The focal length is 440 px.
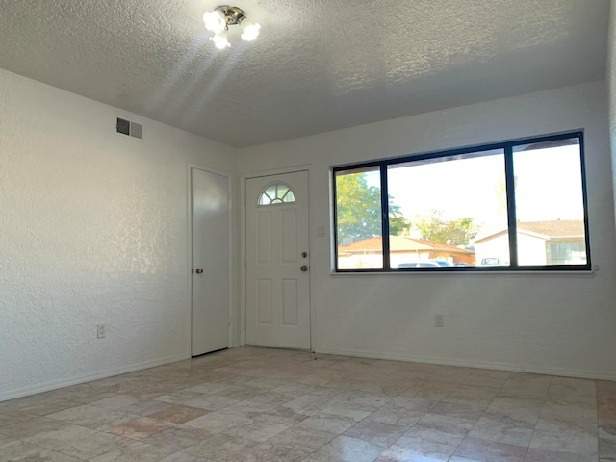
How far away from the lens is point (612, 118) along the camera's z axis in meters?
2.72

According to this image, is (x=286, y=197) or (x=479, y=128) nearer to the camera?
(x=479, y=128)

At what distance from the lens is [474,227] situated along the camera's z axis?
4199mm

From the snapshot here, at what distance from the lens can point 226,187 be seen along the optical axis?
538cm

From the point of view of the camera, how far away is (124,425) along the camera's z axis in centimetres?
266

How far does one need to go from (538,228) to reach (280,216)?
2731 millimetres

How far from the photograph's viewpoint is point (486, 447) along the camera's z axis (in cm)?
228

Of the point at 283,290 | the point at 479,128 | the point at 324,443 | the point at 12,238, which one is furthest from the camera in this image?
the point at 283,290

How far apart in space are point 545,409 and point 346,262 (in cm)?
245

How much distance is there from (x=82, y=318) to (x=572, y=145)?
443cm

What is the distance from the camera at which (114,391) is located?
3.42 meters

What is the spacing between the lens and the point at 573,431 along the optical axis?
2.47 metres

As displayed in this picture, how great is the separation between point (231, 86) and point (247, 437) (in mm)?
2641

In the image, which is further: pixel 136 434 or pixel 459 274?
pixel 459 274

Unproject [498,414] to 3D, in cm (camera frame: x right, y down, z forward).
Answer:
(119, 115, 278)

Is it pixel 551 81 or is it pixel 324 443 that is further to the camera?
pixel 551 81

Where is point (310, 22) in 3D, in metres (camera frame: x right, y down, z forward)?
(0.01, -1.29, 2.75)

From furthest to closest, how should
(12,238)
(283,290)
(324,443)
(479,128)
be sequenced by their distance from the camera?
(283,290), (479,128), (12,238), (324,443)

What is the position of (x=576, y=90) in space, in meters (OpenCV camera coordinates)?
(2.27, -1.19, 3.76)

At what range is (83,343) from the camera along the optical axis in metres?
3.70

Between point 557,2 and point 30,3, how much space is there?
303cm

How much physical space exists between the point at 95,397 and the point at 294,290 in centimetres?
238

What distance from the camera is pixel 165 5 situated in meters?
2.55
